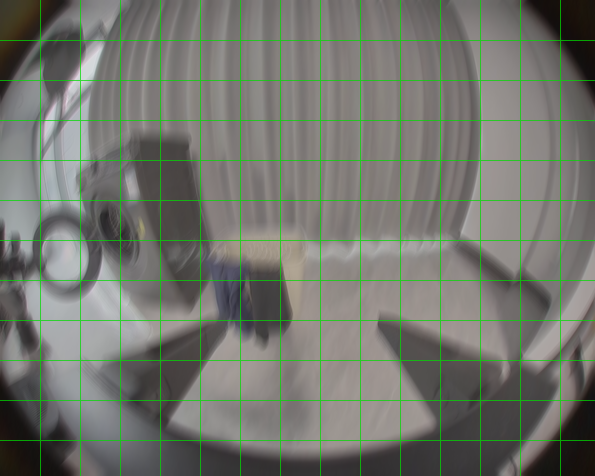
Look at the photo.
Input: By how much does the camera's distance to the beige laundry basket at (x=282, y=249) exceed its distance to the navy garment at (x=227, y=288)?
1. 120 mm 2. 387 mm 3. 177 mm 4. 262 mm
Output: 4
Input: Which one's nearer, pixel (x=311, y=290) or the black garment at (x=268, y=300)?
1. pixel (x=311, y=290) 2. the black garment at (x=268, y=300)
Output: 2
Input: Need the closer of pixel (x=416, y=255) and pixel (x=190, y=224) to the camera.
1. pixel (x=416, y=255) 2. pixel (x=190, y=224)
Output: 2
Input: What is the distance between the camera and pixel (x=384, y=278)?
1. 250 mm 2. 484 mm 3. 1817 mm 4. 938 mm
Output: 4
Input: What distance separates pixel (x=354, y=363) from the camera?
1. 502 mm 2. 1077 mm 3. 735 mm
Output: 1
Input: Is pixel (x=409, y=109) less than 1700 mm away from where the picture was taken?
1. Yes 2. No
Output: 1
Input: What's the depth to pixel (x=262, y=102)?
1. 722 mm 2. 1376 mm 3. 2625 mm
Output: 1
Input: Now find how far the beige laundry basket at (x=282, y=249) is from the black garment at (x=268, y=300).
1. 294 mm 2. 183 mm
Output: 1
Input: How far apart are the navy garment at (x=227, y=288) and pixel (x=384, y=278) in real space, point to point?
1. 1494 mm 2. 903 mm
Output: 2
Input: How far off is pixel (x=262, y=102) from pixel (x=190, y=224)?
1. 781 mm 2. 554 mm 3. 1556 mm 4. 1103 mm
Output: 1
